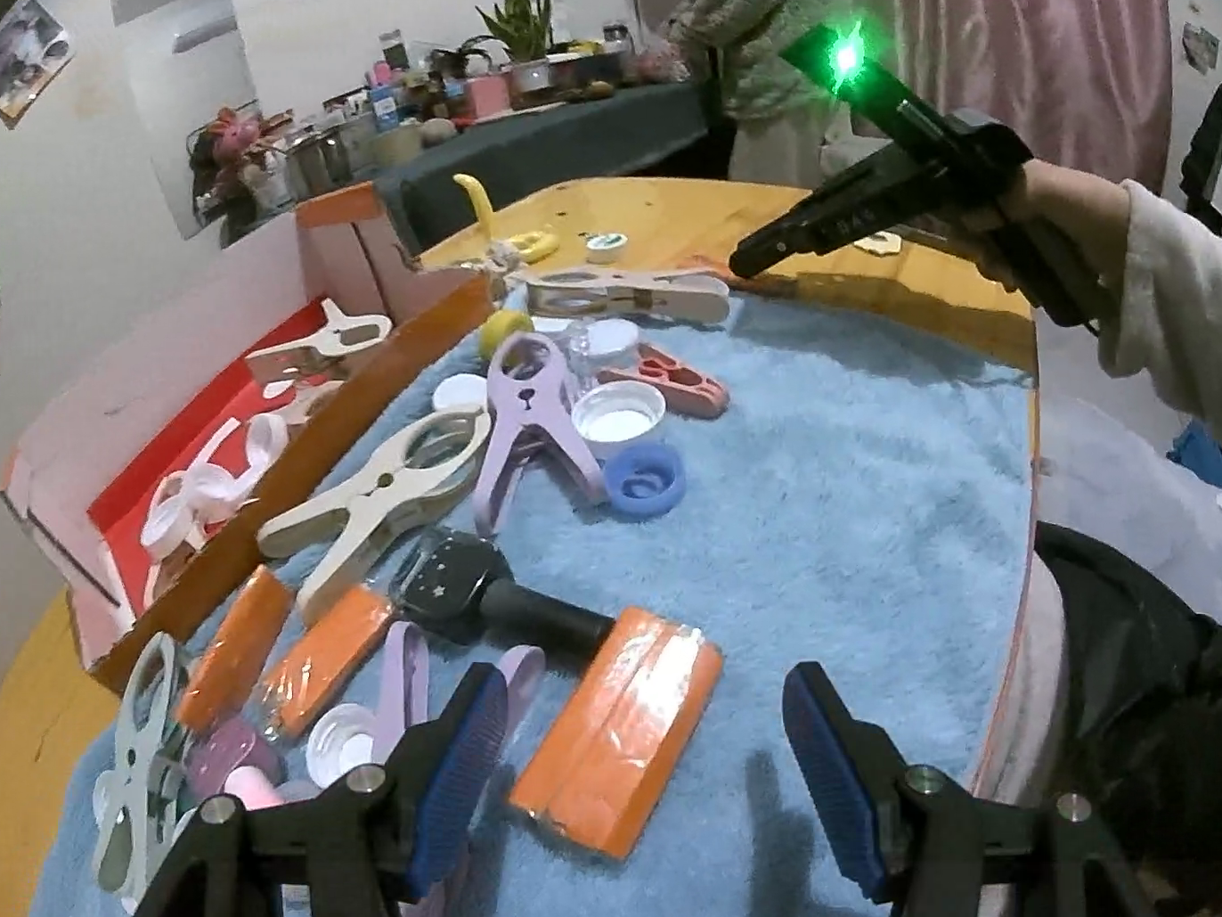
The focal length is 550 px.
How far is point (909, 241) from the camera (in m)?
0.357
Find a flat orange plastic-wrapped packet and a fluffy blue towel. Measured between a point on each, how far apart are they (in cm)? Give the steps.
Flat orange plastic-wrapped packet: at (616, 743), depth ≈ 13.4 cm
Fluffy blue towel: at (821, 538), depth ≈ 18.4 cm
Offset across the image ≈ 8.7 cm
Depth offset = 18.4 - 13.4 = 5.0 cm
Straight-line distance = sqrt(offset across the image^2 + depth offset^2) = sqrt(8.7^2 + 5.0^2) = 10.0 cm
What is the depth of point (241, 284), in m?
0.288
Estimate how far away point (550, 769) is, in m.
0.131
